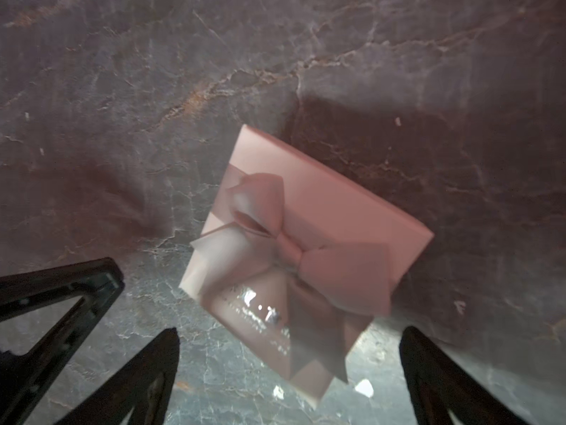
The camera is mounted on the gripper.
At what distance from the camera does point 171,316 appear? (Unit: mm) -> 157
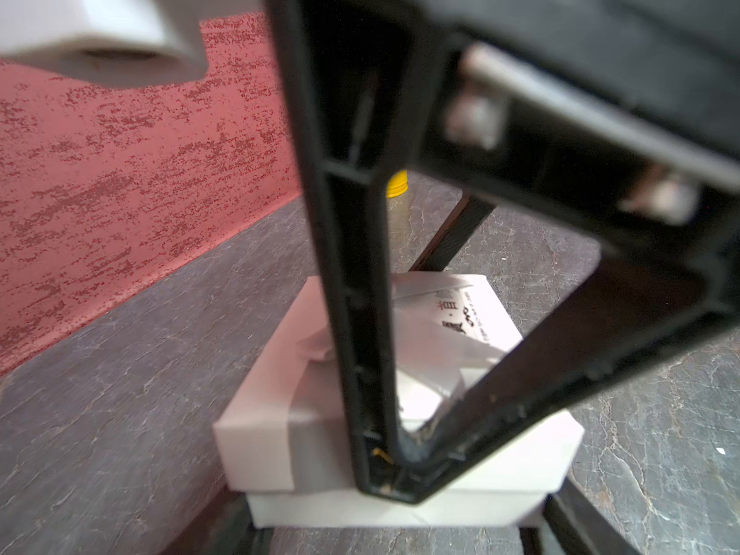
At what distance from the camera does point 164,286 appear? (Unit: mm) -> 461
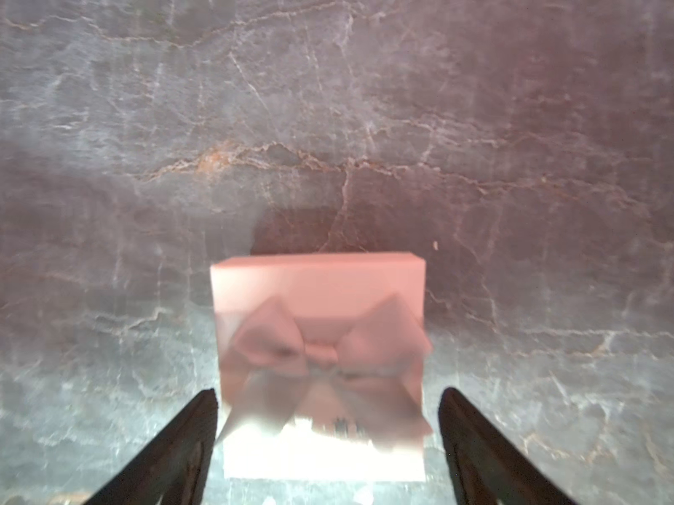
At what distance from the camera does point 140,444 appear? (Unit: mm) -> 141
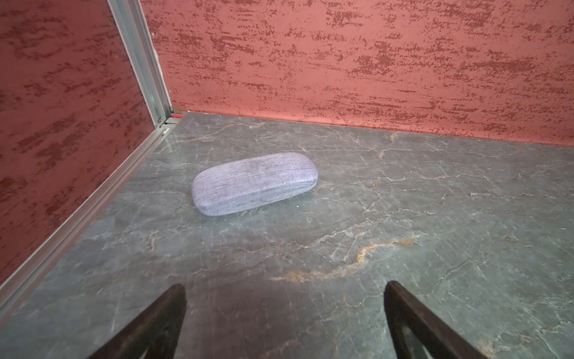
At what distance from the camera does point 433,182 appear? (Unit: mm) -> 313
